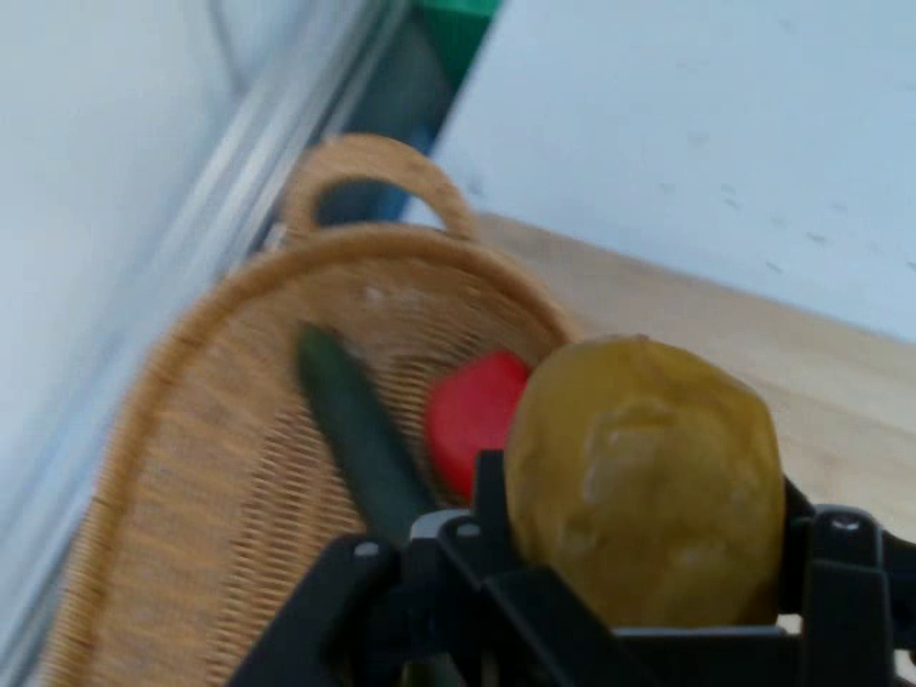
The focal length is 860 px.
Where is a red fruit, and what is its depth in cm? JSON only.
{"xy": [480, 408], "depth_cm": 41.1}
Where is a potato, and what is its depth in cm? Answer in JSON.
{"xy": [647, 480], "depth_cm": 13.4}
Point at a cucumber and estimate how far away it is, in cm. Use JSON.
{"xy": [359, 431], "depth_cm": 44.8}
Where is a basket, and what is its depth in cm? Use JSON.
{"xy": [188, 474], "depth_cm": 49.0}
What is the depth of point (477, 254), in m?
0.445
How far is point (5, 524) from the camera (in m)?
0.596
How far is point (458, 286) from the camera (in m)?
0.477
